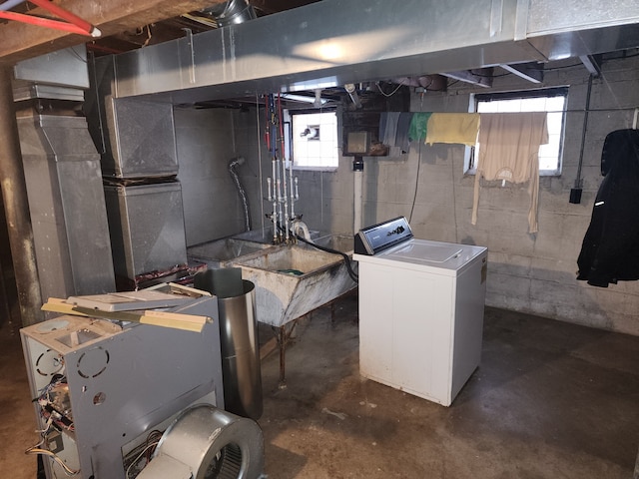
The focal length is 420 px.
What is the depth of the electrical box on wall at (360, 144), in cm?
422.7
